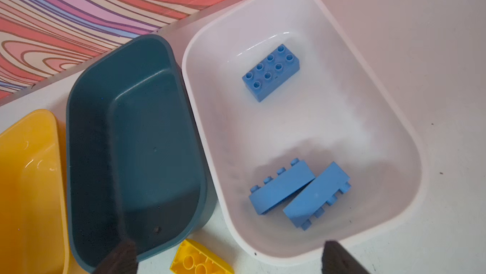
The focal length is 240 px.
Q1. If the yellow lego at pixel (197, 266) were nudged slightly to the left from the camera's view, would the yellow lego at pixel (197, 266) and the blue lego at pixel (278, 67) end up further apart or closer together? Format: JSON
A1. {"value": "further apart"}

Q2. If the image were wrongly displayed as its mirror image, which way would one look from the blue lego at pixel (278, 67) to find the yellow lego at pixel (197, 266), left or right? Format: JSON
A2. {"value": "right"}

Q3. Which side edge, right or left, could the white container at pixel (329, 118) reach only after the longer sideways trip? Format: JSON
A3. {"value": "left"}

